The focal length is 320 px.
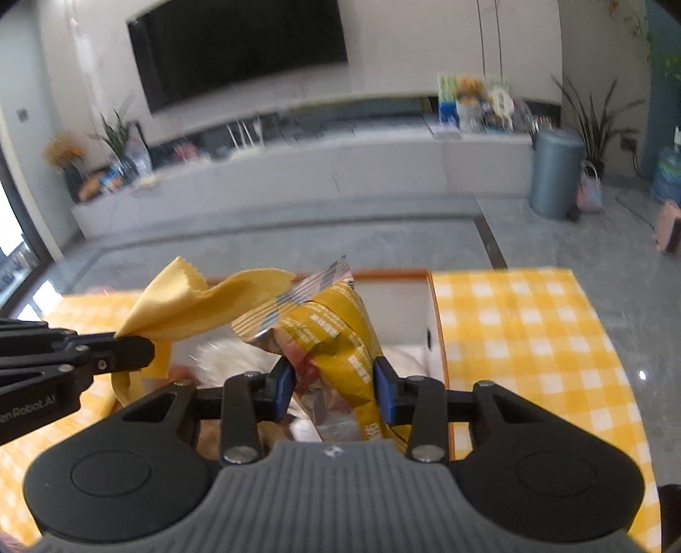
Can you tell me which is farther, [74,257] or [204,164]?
[74,257]

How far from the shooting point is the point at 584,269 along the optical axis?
96.1 cm

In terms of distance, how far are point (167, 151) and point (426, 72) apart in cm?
164.8

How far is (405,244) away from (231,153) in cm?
110.1

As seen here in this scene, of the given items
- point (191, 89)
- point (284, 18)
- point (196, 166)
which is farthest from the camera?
point (196, 166)

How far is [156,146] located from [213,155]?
501 mm

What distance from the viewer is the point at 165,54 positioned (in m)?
1.219

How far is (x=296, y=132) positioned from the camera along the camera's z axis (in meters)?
1.624

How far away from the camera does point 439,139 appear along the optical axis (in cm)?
130.9

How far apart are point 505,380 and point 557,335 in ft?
0.372

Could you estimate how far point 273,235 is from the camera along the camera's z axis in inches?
57.03

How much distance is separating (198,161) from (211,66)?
58.8 centimetres

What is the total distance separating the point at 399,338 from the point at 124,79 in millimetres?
2250

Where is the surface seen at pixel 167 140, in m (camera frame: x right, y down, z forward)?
(-1.094, -0.958, 1.705)

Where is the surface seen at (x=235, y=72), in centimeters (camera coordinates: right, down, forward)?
(-52.3, -111.0, 131.8)

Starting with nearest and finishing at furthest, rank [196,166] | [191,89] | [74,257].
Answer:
[191,89] → [196,166] → [74,257]

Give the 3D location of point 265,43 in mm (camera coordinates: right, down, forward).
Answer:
(-346, -1198, 1198)

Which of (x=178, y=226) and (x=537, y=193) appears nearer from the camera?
(x=537, y=193)

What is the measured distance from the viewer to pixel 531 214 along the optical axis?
1275 millimetres

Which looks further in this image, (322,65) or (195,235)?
(195,235)

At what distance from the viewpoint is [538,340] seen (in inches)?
13.97

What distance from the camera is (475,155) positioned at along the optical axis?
1315 mm

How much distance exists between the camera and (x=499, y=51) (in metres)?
1.114
